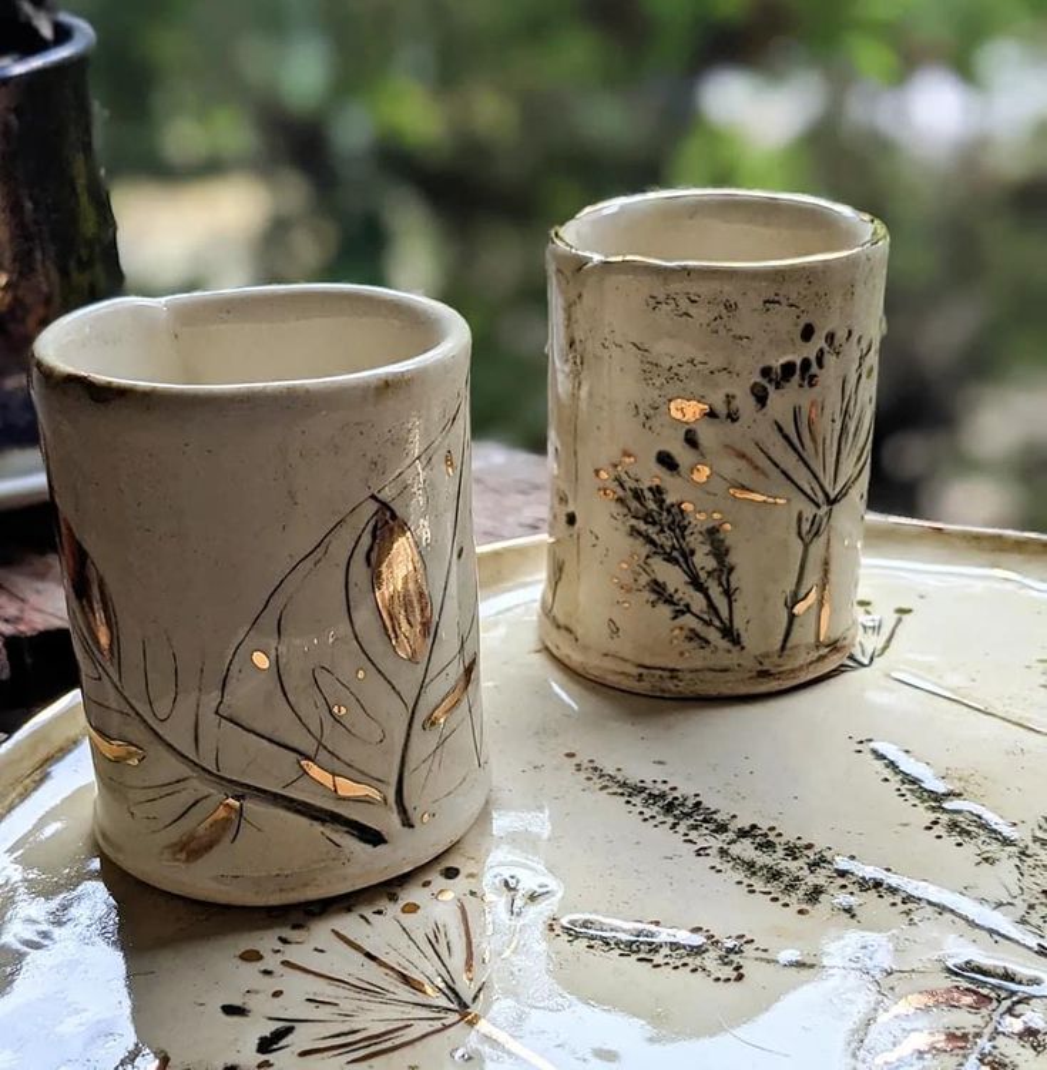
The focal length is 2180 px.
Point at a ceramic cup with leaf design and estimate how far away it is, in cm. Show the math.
Pixel: (268, 584)
Edge pixels: (238, 294), (302, 896)
Size in the image = √((302 - 238)² + (896 - 294)²) = 605 px
Actual size ≈ 10.3 cm
Distance = focal length × actual size / size in the image = 2180 × 10.3 / 605 = 37.1 cm
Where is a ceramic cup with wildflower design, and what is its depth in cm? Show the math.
Pixel: (708, 438)
Edge pixels: (687, 694), (730, 190)
Size in the image = √((730 - 687)² + (694 - 190)²) = 506 px
Actual size ≈ 10.1 cm
Distance = focal length × actual size / size in the image = 2180 × 10.1 / 506 = 43.5 cm
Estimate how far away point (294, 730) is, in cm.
37.1
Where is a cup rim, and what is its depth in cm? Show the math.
Pixel: (144, 385)
Edge pixels: (33, 351), (465, 329)
Size in the image = √((465 - 33)² + (351 - 329)²) = 433 px
Actual size ≈ 7.4 cm
Distance = focal length × actual size / size in the image = 2180 × 7.4 / 433 = 37.3 cm
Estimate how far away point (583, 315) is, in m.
0.430
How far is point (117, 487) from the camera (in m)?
0.359
